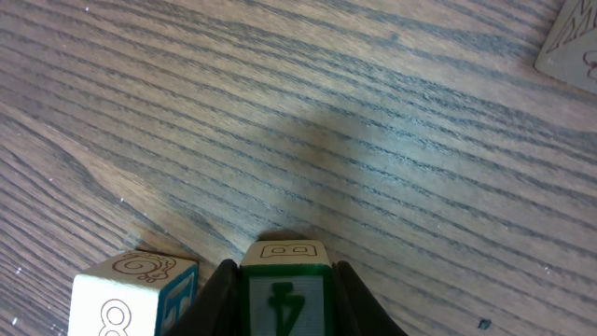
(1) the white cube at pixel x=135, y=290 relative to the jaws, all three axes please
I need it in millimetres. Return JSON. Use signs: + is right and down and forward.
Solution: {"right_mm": -52, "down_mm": 6, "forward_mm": 0}
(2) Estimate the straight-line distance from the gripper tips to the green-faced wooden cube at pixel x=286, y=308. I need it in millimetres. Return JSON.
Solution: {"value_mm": 13}
